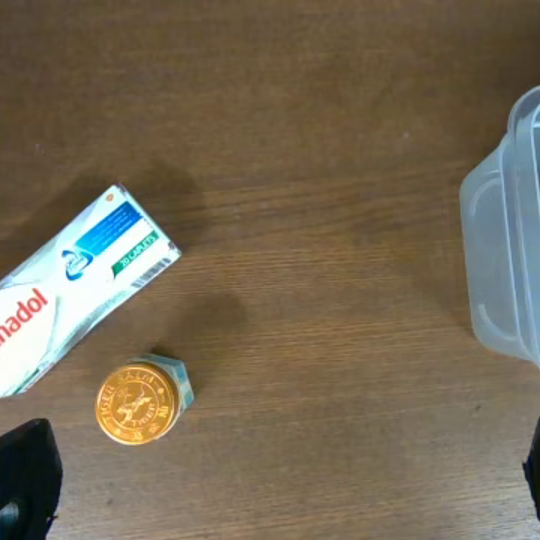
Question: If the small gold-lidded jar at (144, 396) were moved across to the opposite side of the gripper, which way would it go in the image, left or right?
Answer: right

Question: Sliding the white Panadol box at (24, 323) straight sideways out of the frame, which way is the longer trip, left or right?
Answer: right

